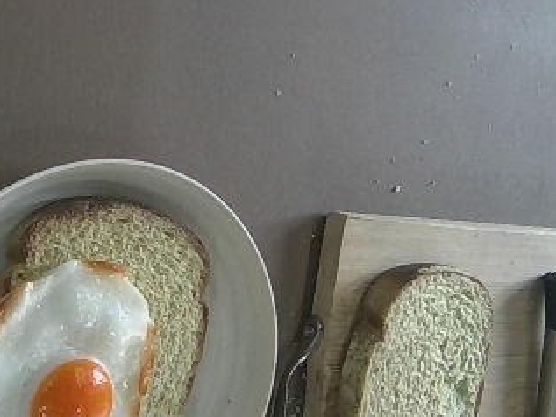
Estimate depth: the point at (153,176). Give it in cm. 36.2cm
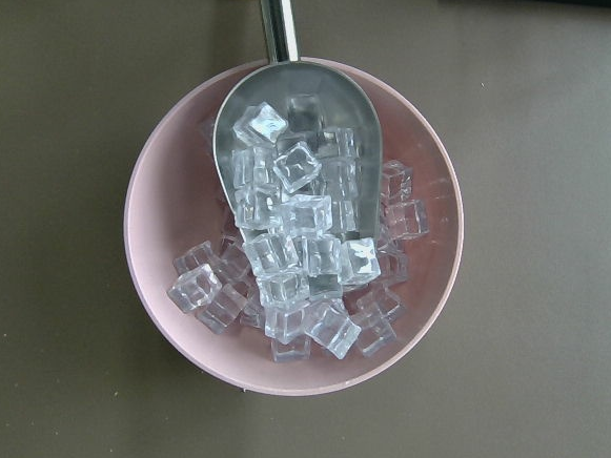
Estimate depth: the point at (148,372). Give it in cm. 37.5cm
